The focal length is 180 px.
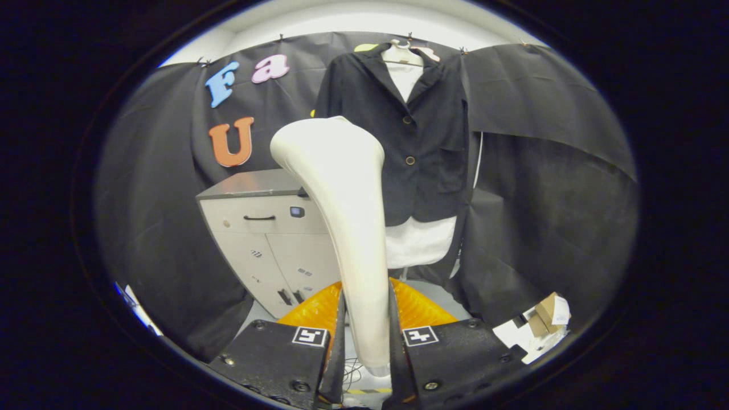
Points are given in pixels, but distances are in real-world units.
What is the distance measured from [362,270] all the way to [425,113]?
19.22 inches

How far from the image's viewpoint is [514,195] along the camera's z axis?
0.756 metres

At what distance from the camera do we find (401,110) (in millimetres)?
398

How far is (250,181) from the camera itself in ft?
1.726

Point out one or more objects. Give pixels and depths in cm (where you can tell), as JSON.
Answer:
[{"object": "white shirt", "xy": [418, 241], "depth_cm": 52.7}, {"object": "white garment steamer", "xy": [347, 227]}, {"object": "grey cabinet", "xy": [267, 227], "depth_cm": 49.4}, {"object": "black jacket", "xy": [421, 131], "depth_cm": 43.8}]

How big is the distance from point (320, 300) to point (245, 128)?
3.217 ft

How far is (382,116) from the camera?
16.03 inches

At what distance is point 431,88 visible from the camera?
0.397 metres

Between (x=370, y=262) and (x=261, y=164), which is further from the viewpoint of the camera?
(x=261, y=164)

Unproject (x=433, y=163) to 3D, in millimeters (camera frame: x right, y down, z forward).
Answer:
(176, -138, 469)

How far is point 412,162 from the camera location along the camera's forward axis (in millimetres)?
458

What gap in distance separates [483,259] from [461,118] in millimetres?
1018

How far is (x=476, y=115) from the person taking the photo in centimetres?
79.2

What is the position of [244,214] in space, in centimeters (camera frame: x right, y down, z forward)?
(-37.6, 2.6, 45.9)

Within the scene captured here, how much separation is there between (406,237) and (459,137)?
1.229 ft

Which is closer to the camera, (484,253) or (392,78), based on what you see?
(392,78)

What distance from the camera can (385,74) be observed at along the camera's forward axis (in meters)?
0.360

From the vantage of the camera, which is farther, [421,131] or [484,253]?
[484,253]
